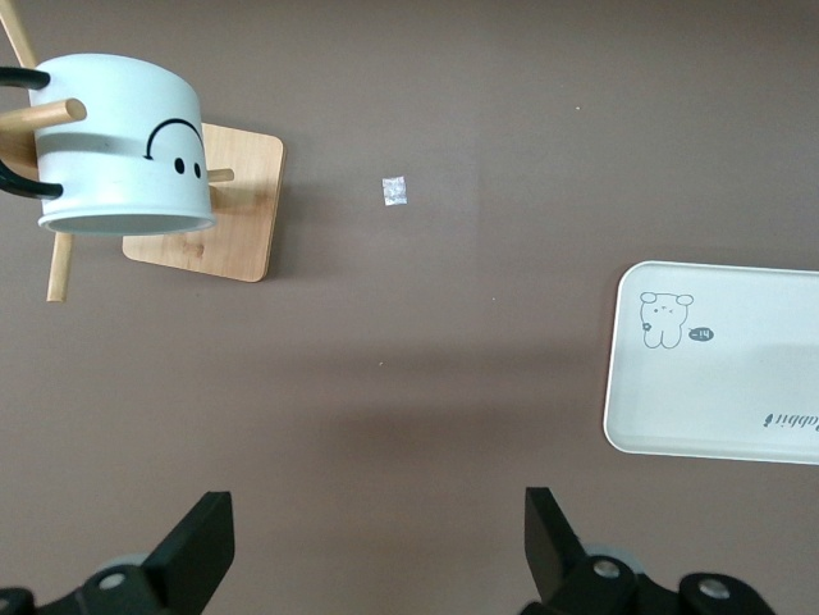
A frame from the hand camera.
If a detector's box slid from the cup near x=123, y=172 onto the small pale scrap near x=393, y=185 by mistake, did it slide left or right?
(A) left
(B) right
Answer:
(B)
Would rotating the camera to the left push the cup near x=123, y=172 further from the centre of view?
(A) yes
(B) no
Answer:
(B)
